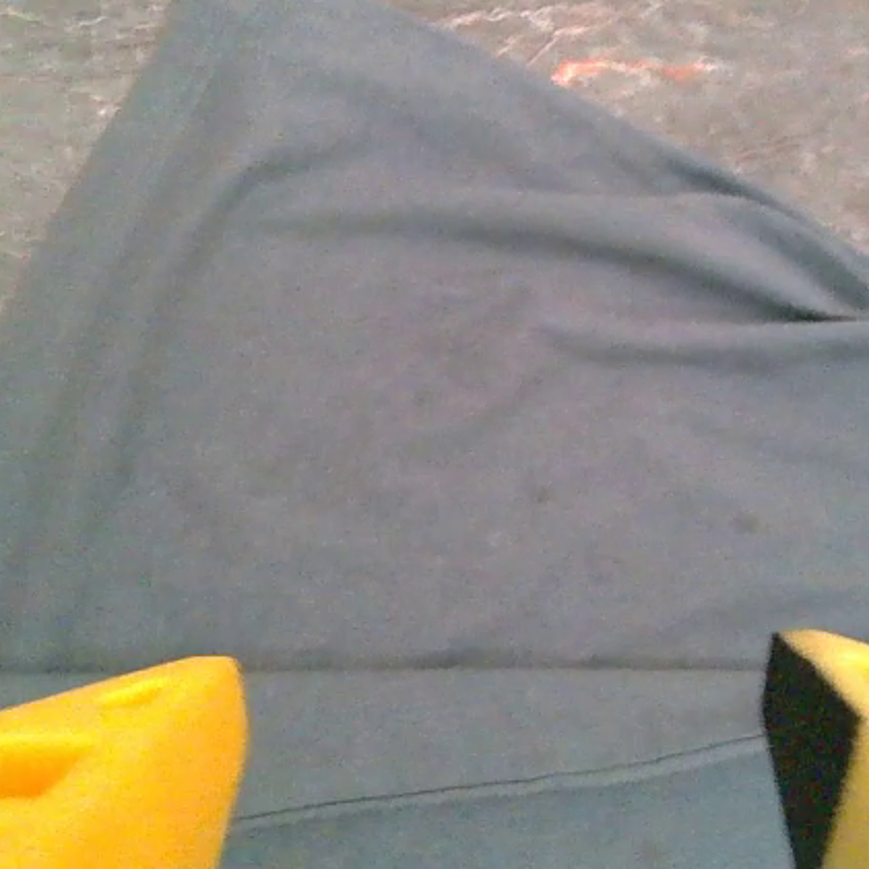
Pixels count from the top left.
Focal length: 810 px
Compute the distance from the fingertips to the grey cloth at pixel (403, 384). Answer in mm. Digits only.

172

